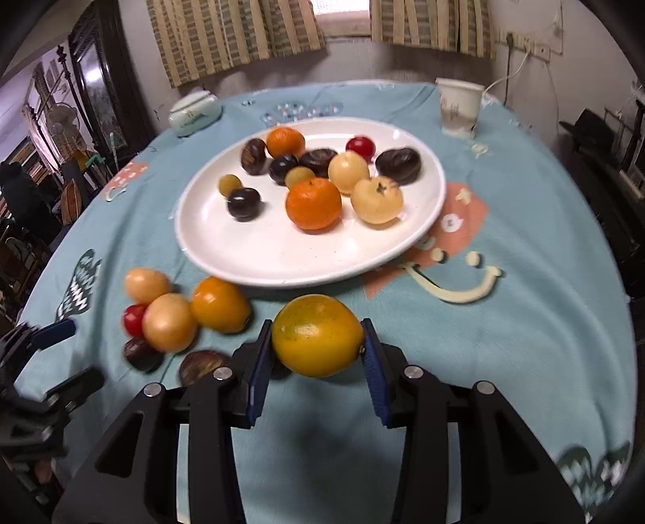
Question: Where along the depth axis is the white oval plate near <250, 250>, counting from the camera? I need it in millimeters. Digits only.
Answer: 202

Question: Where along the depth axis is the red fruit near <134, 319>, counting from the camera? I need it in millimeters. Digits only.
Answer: 155

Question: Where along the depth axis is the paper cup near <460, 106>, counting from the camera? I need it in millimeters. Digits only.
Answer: 245

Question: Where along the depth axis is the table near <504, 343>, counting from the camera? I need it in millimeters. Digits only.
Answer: 121

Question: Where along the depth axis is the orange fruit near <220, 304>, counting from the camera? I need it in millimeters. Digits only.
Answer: 148

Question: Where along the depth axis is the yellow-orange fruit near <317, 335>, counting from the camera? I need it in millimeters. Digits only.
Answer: 97

